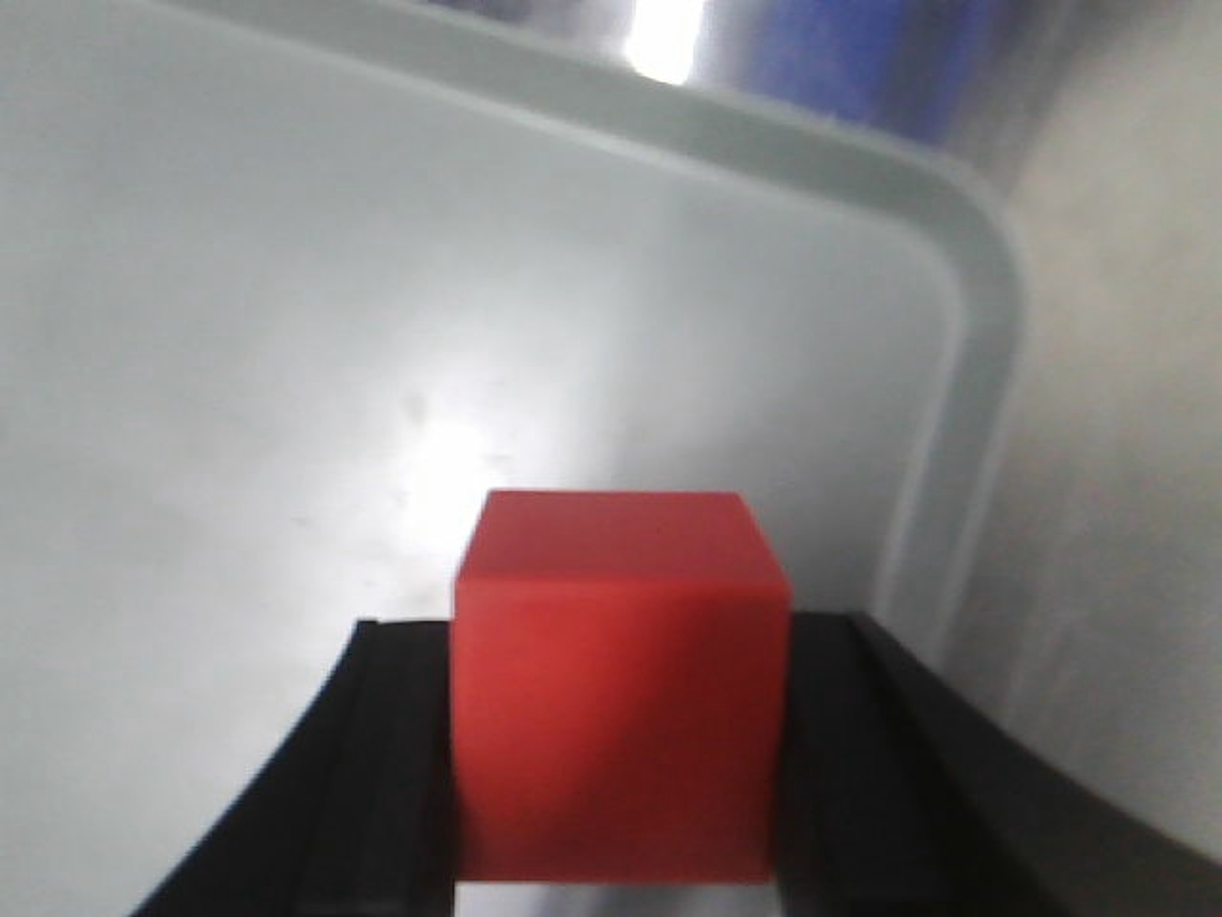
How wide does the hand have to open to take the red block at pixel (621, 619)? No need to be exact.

Somewhere near 3 centimeters.

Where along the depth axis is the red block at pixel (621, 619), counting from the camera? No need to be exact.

Depth: 10 centimeters.

